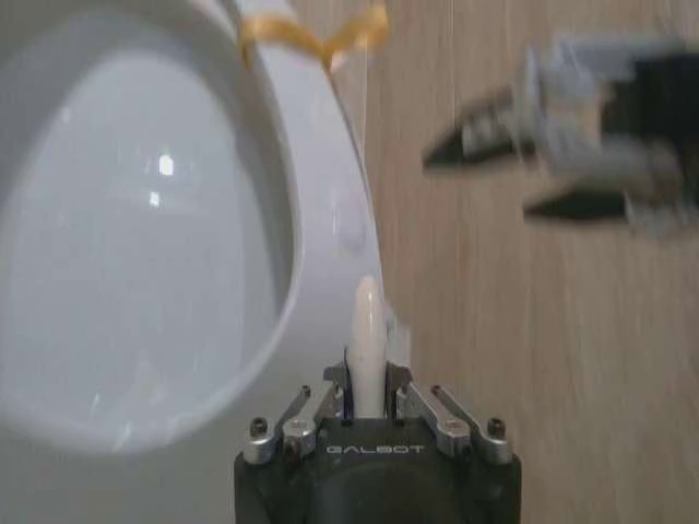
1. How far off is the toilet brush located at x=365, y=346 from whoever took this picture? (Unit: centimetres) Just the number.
17.9
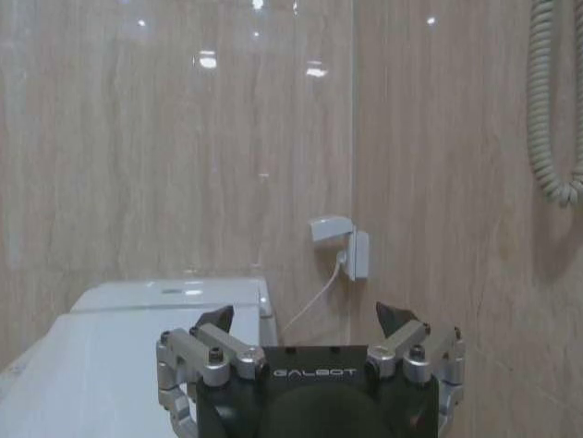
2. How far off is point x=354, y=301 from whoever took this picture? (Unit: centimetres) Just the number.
86.6
